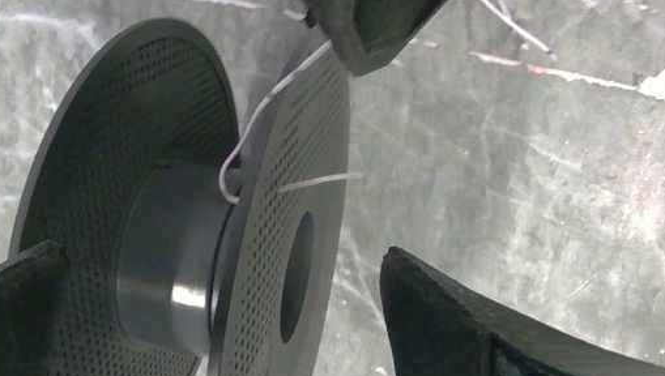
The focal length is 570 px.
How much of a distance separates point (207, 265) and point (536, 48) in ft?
0.64

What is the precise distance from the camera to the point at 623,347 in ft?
1.06

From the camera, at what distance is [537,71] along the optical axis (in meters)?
0.29

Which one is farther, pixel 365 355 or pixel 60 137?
pixel 365 355

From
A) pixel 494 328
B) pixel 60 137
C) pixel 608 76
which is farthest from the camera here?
pixel 608 76

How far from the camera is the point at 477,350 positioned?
9.2 centimetres

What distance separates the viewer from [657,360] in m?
0.32

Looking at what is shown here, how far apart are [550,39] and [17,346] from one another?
0.27m

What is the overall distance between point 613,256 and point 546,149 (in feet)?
0.21

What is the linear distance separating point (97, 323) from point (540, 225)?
0.23 metres

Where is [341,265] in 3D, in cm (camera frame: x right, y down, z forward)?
(0.4, 4.6, 34.0)

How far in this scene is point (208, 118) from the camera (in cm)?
26.4

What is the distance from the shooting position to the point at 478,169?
312mm

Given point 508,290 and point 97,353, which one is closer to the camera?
point 97,353

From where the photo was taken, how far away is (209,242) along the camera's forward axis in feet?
0.65

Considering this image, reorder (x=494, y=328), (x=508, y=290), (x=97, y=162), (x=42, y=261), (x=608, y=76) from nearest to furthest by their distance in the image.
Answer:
(x=494, y=328)
(x=42, y=261)
(x=97, y=162)
(x=608, y=76)
(x=508, y=290)

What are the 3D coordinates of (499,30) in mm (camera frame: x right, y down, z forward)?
(80, -77, 293)

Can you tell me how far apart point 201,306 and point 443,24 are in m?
0.19

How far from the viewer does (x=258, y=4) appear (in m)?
0.31

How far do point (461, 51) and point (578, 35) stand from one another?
52mm

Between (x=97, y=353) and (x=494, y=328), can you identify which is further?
(x=97, y=353)

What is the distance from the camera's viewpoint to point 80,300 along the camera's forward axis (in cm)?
18.1

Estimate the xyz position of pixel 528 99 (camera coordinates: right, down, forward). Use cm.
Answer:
(9.6, -4.4, 29.9)
